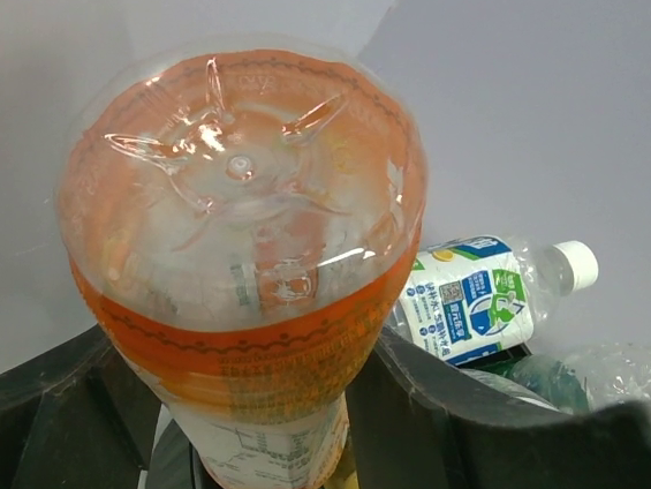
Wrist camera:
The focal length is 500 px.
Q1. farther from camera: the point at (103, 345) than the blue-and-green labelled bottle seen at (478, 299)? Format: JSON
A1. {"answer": false}

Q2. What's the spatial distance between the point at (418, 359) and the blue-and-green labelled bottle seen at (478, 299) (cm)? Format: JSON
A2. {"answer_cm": 17.7}

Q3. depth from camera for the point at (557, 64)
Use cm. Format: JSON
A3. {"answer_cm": 52.9}

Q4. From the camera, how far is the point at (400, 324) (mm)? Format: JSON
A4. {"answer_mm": 249}

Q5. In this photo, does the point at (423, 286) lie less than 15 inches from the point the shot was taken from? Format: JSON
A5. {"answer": true}

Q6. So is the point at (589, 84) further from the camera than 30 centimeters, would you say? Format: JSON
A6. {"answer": true}

